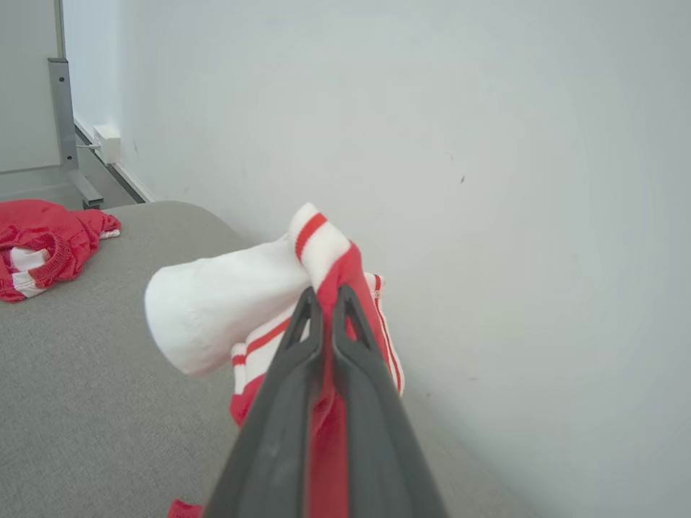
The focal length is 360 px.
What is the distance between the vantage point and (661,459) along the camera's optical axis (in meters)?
0.412

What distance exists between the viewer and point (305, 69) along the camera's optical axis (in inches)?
23.67

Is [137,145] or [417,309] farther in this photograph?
[137,145]

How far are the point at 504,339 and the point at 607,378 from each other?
132 millimetres

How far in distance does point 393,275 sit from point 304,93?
343 mm

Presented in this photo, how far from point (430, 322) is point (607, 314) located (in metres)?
0.239

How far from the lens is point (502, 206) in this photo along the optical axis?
46.5 centimetres

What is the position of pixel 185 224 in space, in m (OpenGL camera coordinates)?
(-0.283, 0.061, -0.621)

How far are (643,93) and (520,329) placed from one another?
0.301 m

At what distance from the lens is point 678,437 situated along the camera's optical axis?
397 millimetres

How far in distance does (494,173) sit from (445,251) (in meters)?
0.126

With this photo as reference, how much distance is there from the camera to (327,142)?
2.001ft

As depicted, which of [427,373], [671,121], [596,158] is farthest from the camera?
[427,373]

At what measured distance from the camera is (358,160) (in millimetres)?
581

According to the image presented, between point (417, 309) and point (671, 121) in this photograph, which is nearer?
point (671, 121)

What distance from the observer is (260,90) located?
67.6 centimetres

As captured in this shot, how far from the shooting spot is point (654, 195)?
36.5 centimetres

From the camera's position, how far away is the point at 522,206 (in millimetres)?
450

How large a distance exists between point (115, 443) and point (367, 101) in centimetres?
53.3

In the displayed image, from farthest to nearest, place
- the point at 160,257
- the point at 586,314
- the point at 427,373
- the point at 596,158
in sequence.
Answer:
the point at 427,373 > the point at 160,257 > the point at 586,314 > the point at 596,158

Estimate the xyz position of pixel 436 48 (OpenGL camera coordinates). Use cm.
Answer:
(11.7, 27.0, -46.8)

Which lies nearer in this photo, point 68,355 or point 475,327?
point 68,355

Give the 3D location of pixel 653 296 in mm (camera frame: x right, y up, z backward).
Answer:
(348, -42, -387)
